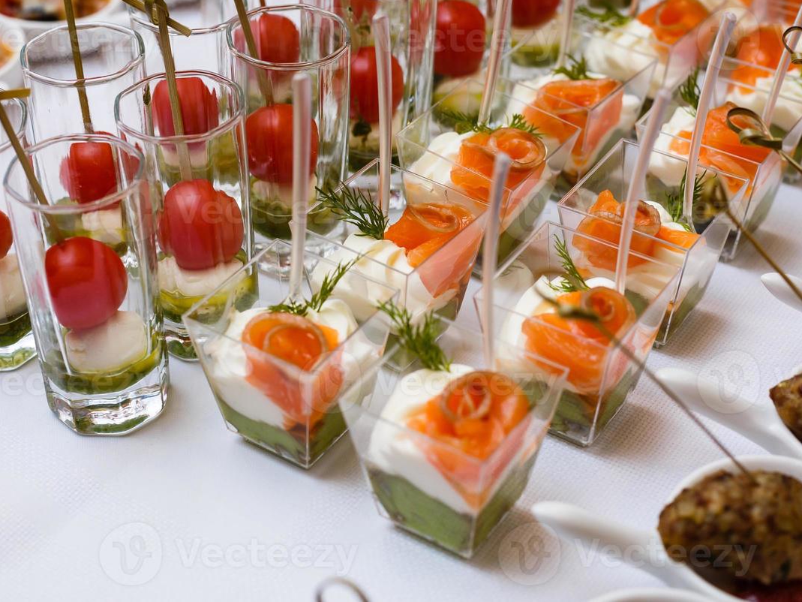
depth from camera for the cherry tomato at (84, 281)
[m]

0.475 m

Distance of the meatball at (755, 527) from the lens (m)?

0.439 m

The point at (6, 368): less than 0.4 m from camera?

no

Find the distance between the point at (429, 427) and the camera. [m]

0.455 m

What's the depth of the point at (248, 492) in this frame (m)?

0.493 m

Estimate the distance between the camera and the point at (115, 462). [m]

0.502 m

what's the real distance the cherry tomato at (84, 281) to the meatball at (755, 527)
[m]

0.197 m

